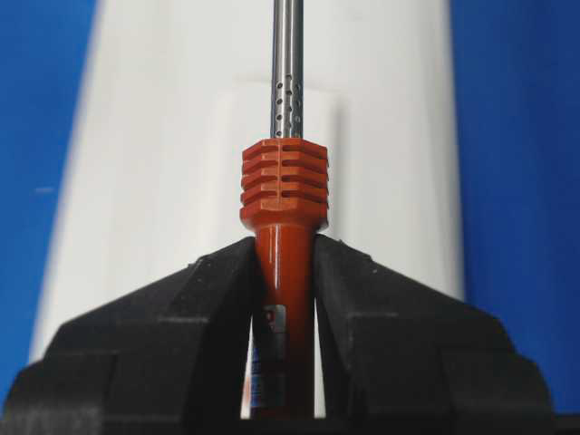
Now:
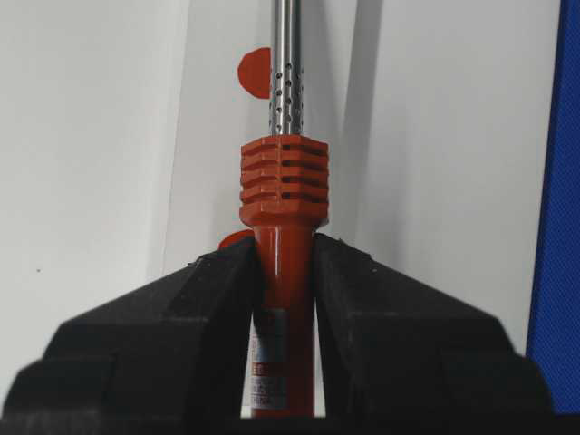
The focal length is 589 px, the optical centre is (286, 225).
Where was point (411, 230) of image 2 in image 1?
hidden
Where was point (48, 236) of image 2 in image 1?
hidden
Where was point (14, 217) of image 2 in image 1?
hidden
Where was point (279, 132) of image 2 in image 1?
moved
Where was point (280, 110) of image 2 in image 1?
moved
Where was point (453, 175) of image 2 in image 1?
hidden
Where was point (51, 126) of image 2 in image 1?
hidden
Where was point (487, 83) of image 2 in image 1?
[428, 261]
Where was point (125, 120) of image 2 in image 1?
hidden
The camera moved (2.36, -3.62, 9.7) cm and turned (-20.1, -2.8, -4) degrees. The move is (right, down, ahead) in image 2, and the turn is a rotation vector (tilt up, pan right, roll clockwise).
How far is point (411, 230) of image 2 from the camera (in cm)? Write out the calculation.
Match in image 1: hidden, so can't triangulate
Depth by eye ≈ 22.2 cm
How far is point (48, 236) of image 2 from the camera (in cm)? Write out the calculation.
Match in image 1: hidden, so can't triangulate
Depth by eye ≈ 20.2 cm
